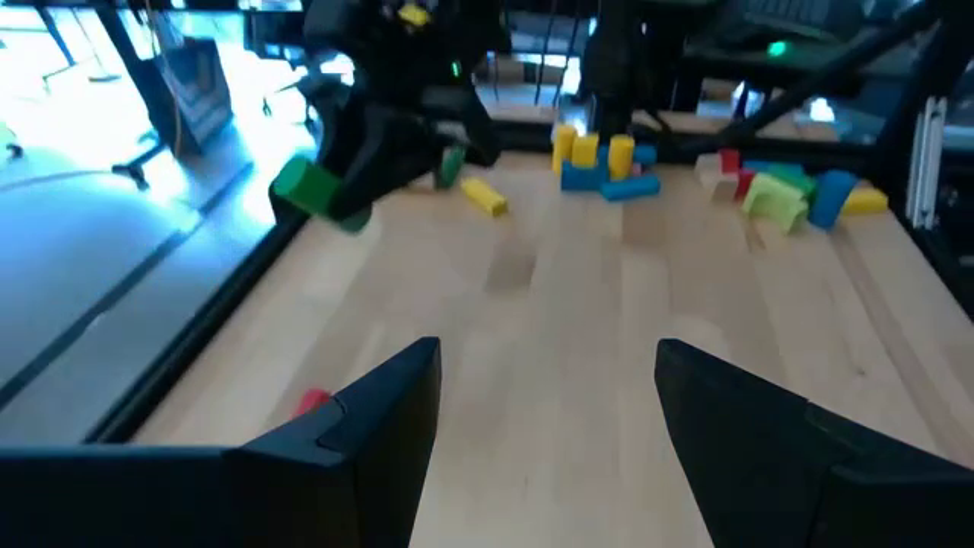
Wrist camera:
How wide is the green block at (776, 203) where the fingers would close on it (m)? 0.044 metres
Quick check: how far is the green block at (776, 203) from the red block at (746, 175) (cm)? 5.7 centimetres
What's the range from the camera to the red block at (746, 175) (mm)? 616 millimetres
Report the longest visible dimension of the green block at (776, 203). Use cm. 6.8 centimetres
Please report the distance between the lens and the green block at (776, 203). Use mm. 580 millimetres
